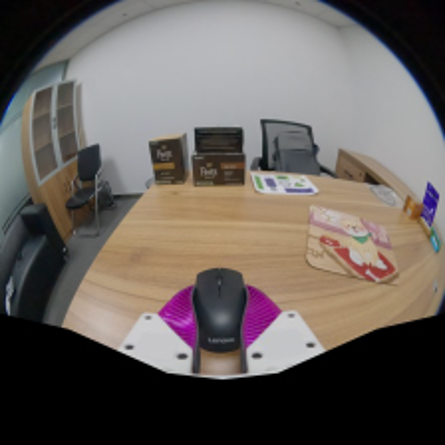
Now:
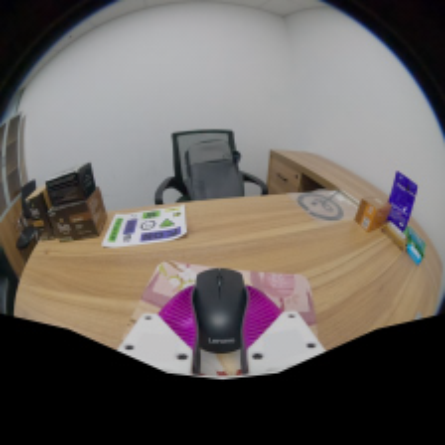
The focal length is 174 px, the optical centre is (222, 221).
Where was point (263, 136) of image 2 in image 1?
[331, 134]
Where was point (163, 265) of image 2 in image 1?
[312, 206]
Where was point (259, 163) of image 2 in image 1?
[327, 160]
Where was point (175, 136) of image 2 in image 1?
[263, 122]
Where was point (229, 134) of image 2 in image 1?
[308, 129]
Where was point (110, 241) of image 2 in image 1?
[259, 189]
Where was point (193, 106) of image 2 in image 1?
[273, 98]
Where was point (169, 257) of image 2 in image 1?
[312, 203]
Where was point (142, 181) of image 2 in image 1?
hidden
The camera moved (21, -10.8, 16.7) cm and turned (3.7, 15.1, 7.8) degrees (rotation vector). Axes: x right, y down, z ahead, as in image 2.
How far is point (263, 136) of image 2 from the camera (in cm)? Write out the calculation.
Same point in image 1: (331, 134)
Lens distortion: too large to triangulate
Depth by eye ≈ 148.0 cm
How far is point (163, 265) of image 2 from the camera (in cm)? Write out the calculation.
Same point in image 1: (312, 206)
Lens distortion: too large to triangulate
Depth by eye ≈ 27.8 cm
